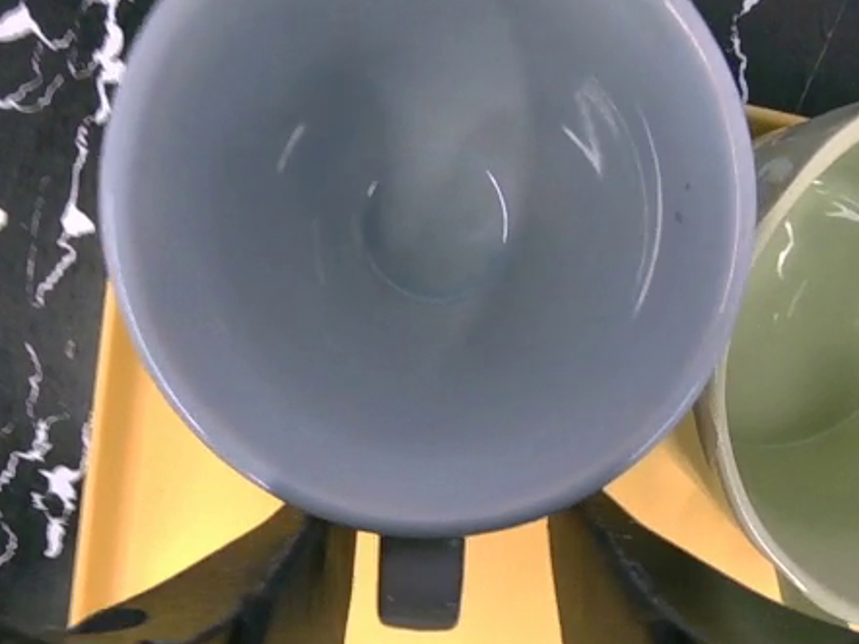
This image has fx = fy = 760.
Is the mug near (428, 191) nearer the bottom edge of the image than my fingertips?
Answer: Nope
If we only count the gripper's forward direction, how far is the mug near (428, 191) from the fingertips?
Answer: 0.026 m
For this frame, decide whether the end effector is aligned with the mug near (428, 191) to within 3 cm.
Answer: Nope
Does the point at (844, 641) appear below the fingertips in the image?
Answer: Yep
